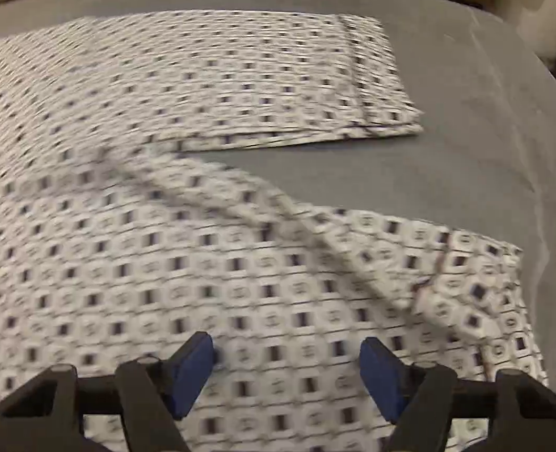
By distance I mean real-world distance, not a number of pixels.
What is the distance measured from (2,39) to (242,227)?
40.1 cm

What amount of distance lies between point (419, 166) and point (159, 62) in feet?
0.724

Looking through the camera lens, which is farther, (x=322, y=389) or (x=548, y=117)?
(x=548, y=117)

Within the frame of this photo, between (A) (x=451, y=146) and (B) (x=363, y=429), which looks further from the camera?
(A) (x=451, y=146)

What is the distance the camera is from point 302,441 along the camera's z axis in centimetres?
14.9

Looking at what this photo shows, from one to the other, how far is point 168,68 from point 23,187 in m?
0.149

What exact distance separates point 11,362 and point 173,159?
15.2 centimetres

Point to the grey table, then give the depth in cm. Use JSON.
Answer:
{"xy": [494, 72], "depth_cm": 34.6}

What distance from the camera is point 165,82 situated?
0.931 ft

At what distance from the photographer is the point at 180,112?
26.4 centimetres

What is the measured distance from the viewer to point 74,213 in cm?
21.2

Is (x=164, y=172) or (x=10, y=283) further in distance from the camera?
(x=164, y=172)

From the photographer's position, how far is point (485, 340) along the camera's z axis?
176 millimetres

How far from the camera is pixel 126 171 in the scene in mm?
227

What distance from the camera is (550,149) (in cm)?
28.2

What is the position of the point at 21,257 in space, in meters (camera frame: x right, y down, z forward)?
(-0.146, 0.015, 0.190)

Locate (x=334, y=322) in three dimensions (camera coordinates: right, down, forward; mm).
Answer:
(27, 45, 182)

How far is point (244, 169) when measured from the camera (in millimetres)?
238
